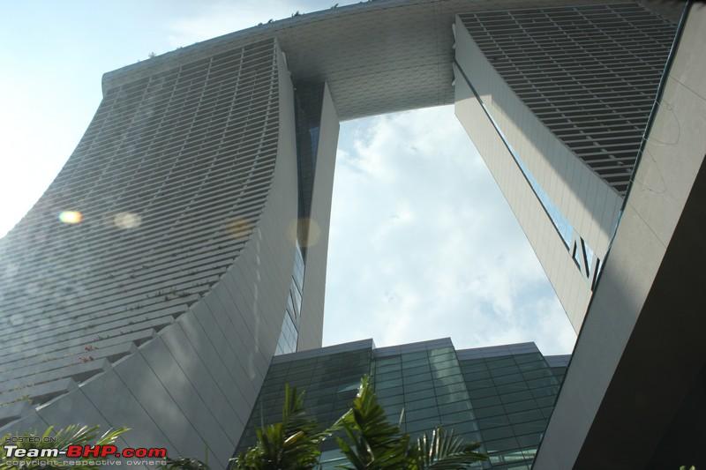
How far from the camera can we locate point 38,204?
44062 millimetres

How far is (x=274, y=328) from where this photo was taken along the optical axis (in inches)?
1289

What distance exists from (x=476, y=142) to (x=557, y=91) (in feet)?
48.6

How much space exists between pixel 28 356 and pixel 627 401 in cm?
1816

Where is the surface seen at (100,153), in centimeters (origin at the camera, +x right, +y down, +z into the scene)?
(-1959, -629, 5078)

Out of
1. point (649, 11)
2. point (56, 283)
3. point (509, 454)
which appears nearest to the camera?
point (509, 454)

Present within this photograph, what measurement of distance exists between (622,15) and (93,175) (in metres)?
44.8

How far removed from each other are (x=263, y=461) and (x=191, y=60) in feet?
203

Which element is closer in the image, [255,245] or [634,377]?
[634,377]

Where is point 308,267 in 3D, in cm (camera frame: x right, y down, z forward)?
(-306, 224, 4494)

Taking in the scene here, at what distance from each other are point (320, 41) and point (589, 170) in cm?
3754

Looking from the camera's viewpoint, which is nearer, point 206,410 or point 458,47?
point 206,410

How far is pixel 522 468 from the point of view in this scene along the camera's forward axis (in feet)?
64.3

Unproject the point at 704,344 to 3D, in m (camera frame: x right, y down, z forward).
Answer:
(5.33, 1.66, 9.92)

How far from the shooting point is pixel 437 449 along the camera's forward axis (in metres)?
6.36

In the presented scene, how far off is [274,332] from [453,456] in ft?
89.6

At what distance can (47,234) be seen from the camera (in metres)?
38.7

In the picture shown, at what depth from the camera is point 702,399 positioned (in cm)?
1038

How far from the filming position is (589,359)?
10.8 meters

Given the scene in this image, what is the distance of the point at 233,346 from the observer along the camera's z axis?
26.0m

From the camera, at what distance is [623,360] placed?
10.0m

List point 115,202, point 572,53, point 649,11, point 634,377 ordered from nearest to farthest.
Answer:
1. point 634,377
2. point 115,202
3. point 572,53
4. point 649,11

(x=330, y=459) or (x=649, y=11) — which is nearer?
(x=330, y=459)
